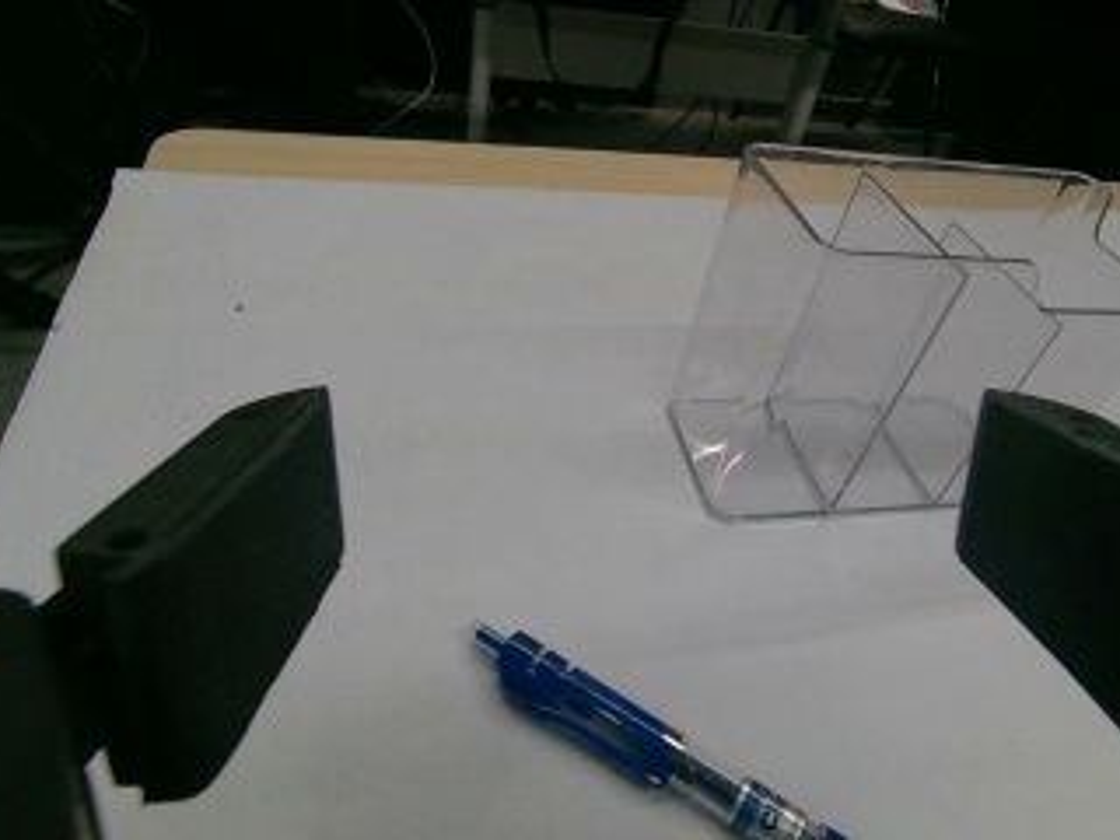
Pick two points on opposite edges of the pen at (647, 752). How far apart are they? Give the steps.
Actual span ~ 1.4 cm
Opposite edges: (634, 775), (665, 725)
Apparent span = sqrt((665 - 634)**2 + (775 - 725)**2) = 59 px
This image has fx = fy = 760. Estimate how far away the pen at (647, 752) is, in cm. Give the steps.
Distance from the camera = focal length * actual span / apparent span = 760 * 1.4 / 59 = 18.0 cm
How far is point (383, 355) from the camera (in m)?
0.283
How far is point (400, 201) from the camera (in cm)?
36.7
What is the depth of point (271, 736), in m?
0.177
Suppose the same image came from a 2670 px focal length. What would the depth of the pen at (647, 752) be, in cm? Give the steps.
Distance from the camera = focal length * actual span / apparent span = 2670 * 1.4 / 59 = 63.4 cm
